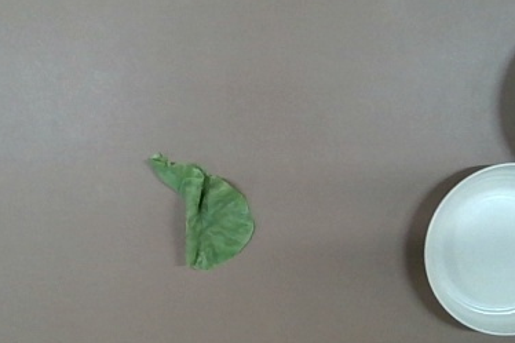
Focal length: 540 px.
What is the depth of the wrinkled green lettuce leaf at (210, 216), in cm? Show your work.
Physical size ~ 11.7 cm
Edges: (192, 164), (226, 259)
Size in pixels = sqrt((226 - 192)**2 + (259 - 164)**2) = 101 px
Depth = focal length * physical size / size in pixels = 540 * 11.7 / 101 = 62.6 cm
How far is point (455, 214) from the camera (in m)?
0.61
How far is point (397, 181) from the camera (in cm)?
61.7
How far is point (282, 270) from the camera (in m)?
0.62
